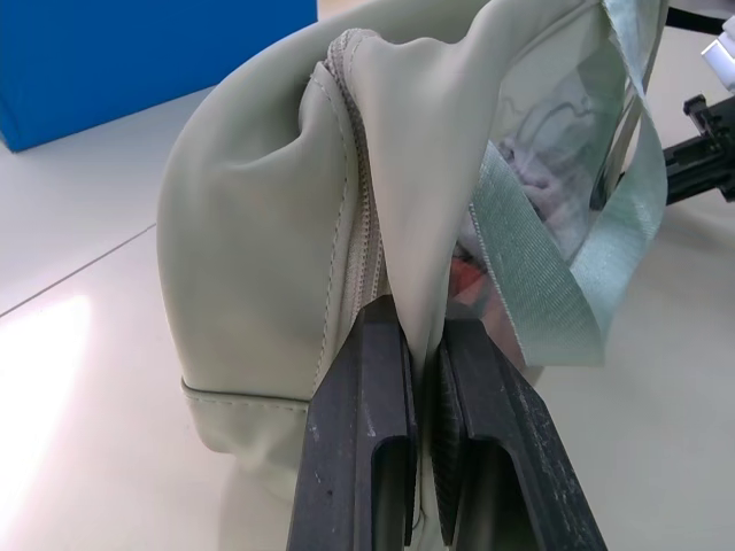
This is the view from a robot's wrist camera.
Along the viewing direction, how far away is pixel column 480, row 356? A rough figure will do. 7 cm
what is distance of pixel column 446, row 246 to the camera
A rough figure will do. 7 cm
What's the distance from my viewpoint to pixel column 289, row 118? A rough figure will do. 10 cm
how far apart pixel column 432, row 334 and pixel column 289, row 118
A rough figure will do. 6 cm
